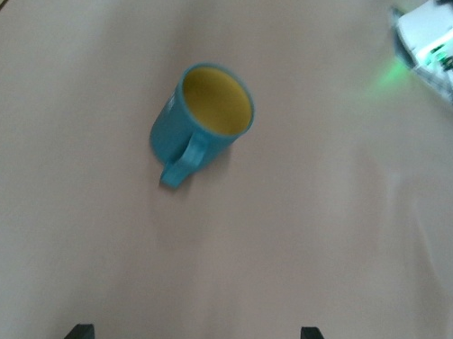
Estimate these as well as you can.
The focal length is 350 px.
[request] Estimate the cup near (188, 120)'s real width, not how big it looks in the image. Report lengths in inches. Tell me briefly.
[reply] The cup near (188, 120) has a width of 2.7 inches.
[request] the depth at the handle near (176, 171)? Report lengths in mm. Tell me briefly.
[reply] Relative to the camera, the handle near (176, 171) sits at a depth of 338 millimeters.
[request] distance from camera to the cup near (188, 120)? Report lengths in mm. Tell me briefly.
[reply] Along the camera's viewing axis, the cup near (188, 120) is 307 millimeters out.
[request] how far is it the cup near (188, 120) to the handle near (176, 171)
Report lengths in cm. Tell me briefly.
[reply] distance from the cup near (188, 120) to the handle near (176, 171) is roughly 5.4 centimeters
